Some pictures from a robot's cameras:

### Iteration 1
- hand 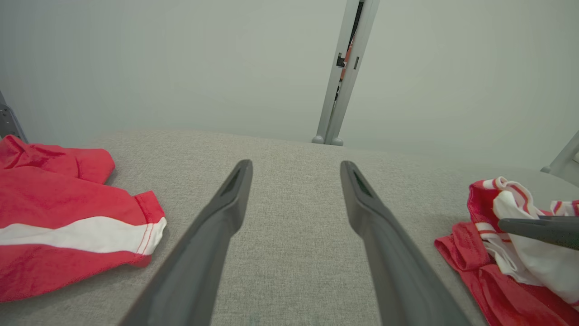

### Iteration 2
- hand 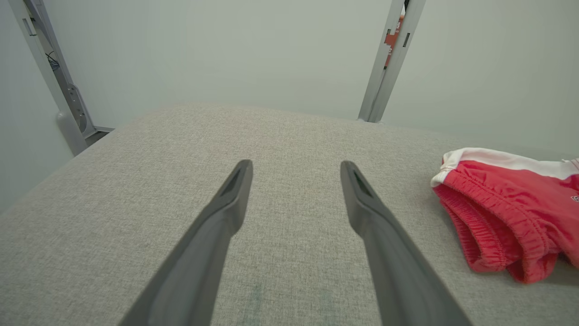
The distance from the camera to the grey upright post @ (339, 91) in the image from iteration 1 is 67.6 cm.
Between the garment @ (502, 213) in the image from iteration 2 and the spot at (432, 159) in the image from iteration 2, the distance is 15.6 cm.
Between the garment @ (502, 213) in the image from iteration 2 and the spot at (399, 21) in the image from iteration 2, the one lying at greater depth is the spot at (399, 21) in the image from iteration 2.
